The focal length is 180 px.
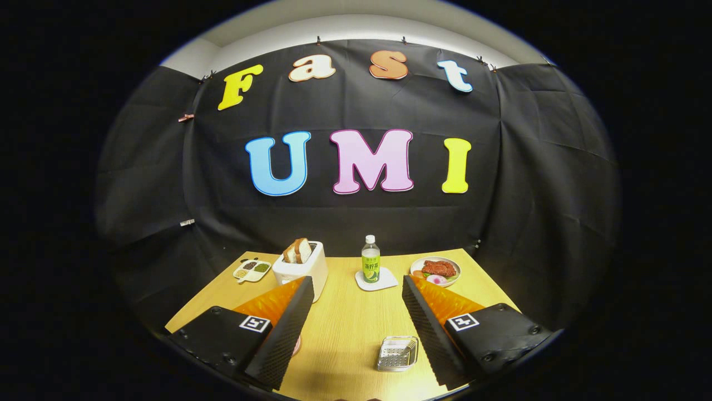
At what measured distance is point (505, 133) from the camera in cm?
68.5

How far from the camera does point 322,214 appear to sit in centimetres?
83.7

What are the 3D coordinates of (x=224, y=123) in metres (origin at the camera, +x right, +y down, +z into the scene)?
(-0.780, -0.555, 0.710)

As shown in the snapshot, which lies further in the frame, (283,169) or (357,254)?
(357,254)

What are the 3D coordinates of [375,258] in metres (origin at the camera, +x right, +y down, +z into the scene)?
(0.047, 0.187, 0.573)

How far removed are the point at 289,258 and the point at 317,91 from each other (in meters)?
0.842

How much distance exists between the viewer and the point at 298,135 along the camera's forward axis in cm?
74.2

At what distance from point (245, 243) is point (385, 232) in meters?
0.800

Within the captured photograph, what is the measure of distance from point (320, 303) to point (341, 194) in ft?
1.719

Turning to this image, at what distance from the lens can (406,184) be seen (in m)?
0.797

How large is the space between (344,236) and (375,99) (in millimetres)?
758

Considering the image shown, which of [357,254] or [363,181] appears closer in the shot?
[363,181]

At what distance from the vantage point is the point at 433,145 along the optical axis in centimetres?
75.0

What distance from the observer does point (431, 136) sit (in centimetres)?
73.9

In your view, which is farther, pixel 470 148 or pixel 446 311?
pixel 470 148

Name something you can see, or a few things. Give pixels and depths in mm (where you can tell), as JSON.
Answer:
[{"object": "table", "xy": [345, 328], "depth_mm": 400}, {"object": "wire holder", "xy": [396, 353]}, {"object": "small tray", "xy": [251, 270], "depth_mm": 670}, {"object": "toaster", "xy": [300, 266], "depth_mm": 497}, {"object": "bottle", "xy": [370, 260], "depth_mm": 572}]

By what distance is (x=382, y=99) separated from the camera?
0.696 meters

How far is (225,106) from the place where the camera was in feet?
2.252
